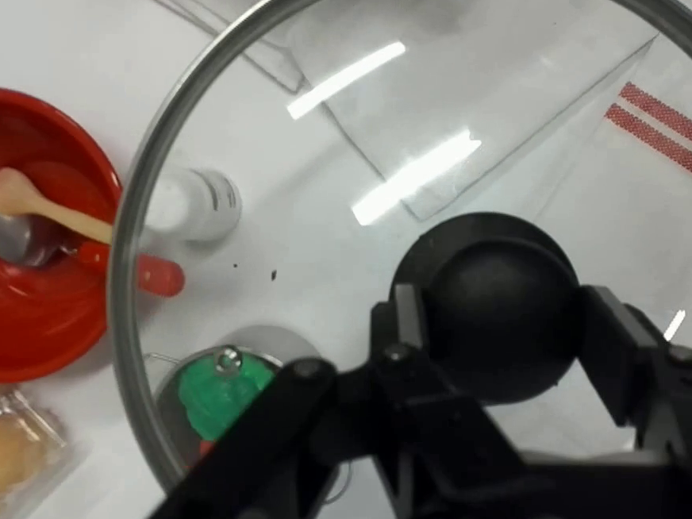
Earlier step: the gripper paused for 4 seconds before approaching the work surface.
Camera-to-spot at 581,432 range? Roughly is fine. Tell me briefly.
Estimated at 0.35 meters.
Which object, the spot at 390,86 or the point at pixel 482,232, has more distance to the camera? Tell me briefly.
The spot at 390,86, it's more distant.
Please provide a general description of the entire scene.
A black robotic gripper is positioned at a dark knob on a transparent, round cover with a grey rim, above a white surface. To the left are a red bowl holding utensils, a small white container and a clear package with tan contents. A green object in a round container is visible through the cover, and a pale sheet with red stripes lies at the upper right.
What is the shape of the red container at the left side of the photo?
Round, like a bowl.
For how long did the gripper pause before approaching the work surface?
The gripper paused for 4 seconds.
